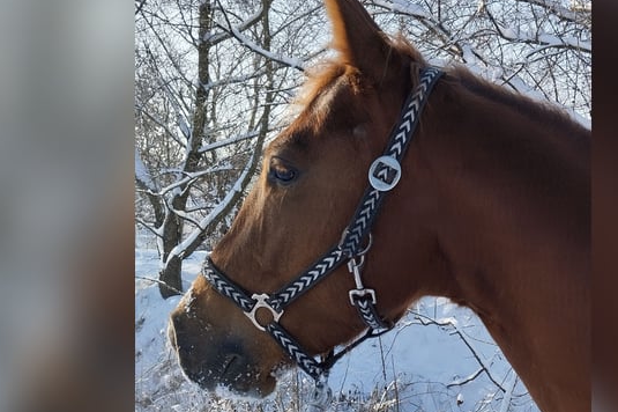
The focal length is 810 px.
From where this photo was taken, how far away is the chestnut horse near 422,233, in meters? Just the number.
1.225
